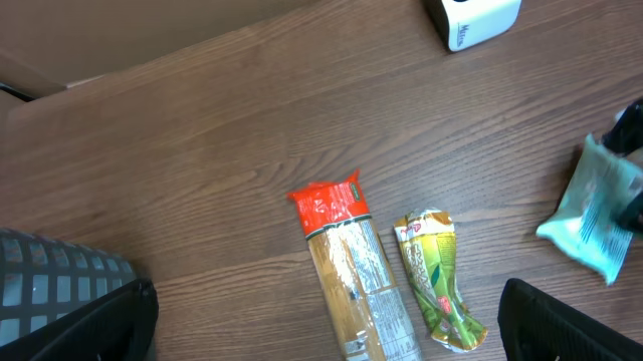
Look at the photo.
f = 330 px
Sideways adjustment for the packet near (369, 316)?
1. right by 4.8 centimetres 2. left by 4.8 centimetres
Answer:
1
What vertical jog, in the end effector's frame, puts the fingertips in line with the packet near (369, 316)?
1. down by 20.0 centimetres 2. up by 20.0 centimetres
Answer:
1
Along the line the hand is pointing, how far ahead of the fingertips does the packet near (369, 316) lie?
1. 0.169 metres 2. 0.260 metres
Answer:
1
